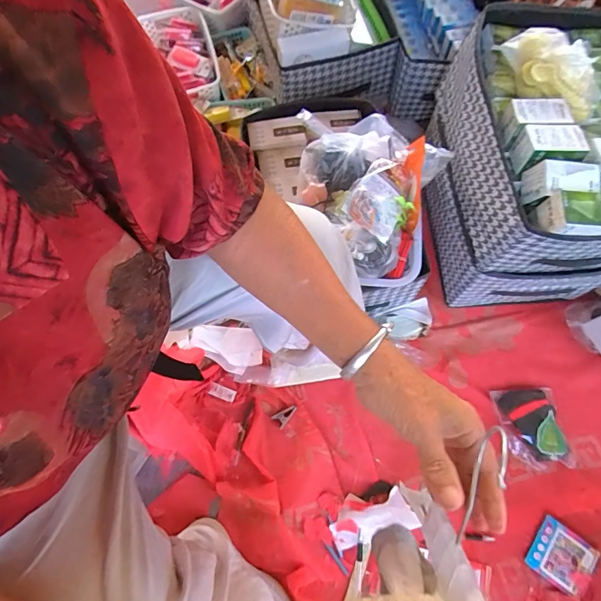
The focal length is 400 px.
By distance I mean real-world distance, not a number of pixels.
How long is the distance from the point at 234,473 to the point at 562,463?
0.60 m

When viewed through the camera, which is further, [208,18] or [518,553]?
[208,18]

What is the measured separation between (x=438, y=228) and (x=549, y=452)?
0.48 m

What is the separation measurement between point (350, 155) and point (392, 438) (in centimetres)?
51.6

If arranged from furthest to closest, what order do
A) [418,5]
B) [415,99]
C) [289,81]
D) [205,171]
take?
[418,5] → [415,99] → [289,81] → [205,171]

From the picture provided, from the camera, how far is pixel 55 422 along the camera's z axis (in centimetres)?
24.7

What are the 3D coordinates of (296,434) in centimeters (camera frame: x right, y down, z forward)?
(-0.9, 25.7, 75.9)

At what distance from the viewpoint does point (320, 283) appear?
32.1 centimetres

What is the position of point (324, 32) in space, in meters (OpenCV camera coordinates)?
(0.048, -0.546, 0.806)

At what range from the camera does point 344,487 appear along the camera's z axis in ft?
2.35

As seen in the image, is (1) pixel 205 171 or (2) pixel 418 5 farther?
(2) pixel 418 5

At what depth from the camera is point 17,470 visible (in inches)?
8.50

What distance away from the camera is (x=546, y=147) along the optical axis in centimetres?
55.7

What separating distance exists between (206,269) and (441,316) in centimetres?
60.0

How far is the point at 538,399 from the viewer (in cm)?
75.5

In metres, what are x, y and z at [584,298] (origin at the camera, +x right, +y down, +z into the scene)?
(0.602, -0.005, 0.839)

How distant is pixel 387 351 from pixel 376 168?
0.44m

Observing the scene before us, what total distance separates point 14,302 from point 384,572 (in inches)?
11.14

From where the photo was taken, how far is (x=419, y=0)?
1071mm

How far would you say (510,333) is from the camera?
82.2cm

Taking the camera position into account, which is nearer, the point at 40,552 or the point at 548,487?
the point at 40,552

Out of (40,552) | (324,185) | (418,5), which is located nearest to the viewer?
(40,552)

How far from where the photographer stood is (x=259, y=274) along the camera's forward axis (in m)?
0.34
